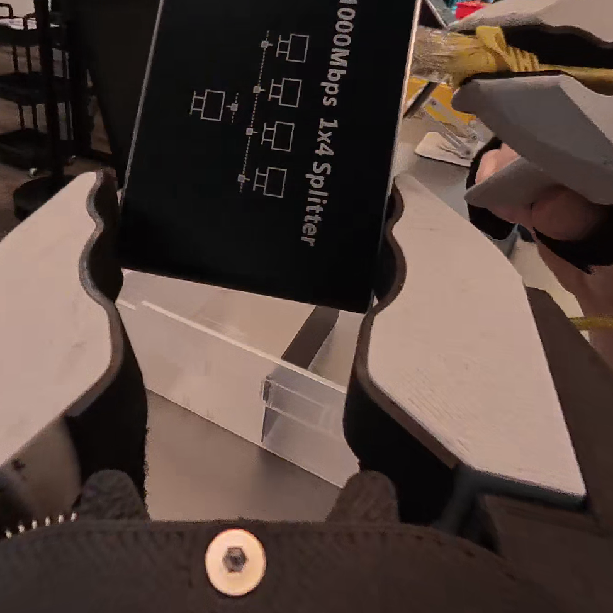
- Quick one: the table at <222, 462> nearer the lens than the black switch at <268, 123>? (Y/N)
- N.
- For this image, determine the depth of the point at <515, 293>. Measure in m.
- 0.093 m.
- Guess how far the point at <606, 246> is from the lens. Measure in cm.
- 17.3 cm.
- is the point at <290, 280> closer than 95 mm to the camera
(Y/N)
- N.
